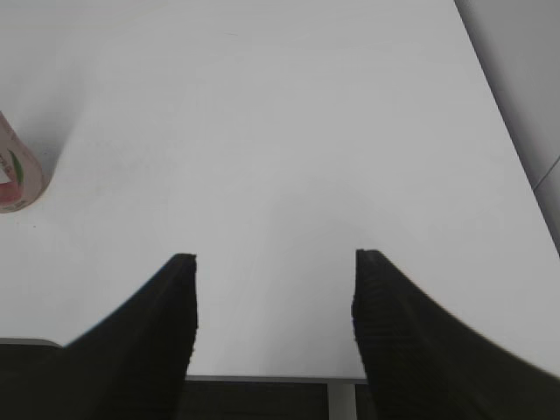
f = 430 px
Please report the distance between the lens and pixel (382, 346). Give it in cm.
Its depth is about 9.6cm.
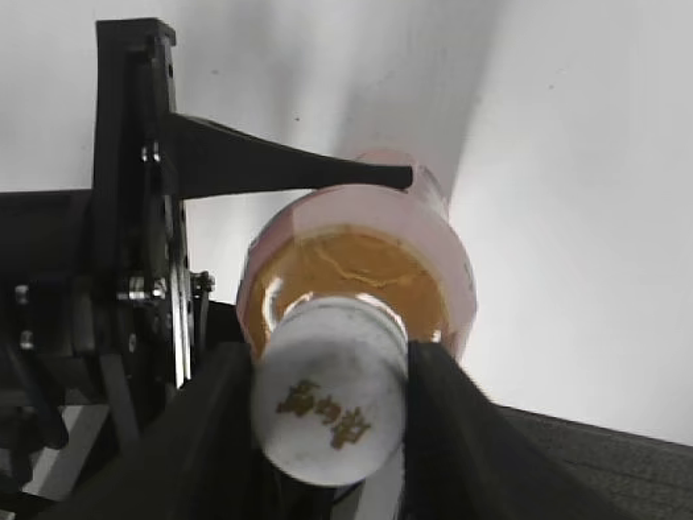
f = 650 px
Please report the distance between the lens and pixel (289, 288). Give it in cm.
Its depth is about 15.2cm.
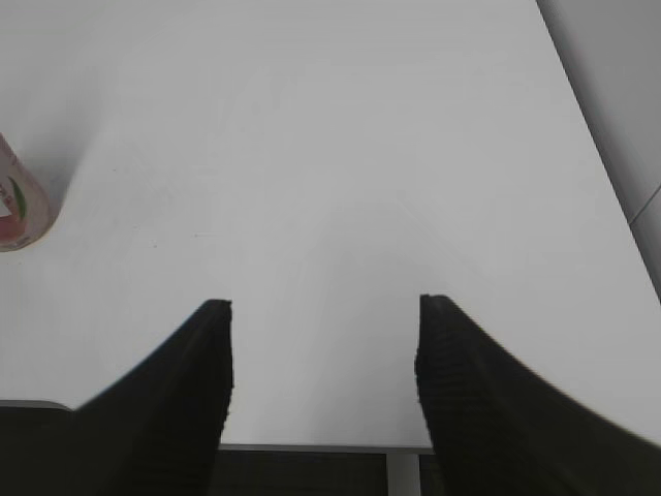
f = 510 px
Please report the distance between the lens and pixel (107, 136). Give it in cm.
Its depth is about 49.1cm.
